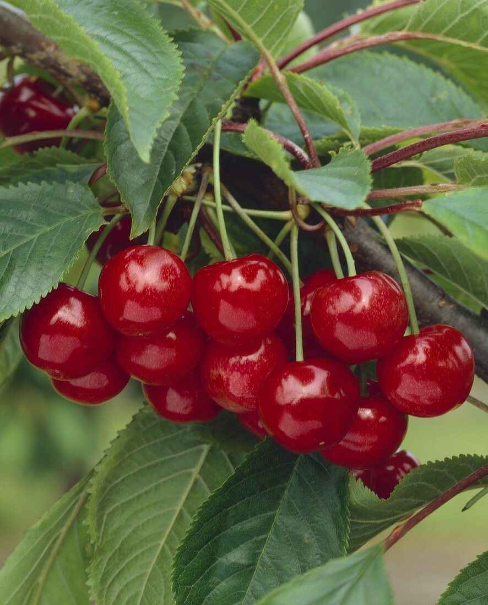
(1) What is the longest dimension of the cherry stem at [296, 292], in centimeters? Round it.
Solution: It's 3 centimetres long.
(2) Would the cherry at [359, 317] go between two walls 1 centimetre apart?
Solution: no
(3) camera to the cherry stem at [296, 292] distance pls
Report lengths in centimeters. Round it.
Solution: Roughly 24 centimetres from the viewpoint.
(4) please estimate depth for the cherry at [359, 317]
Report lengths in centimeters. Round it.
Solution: Approximately 23 centimetres.
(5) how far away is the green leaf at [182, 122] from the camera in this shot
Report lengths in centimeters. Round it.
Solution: The camera is 24 centimetres from the green leaf at [182, 122].
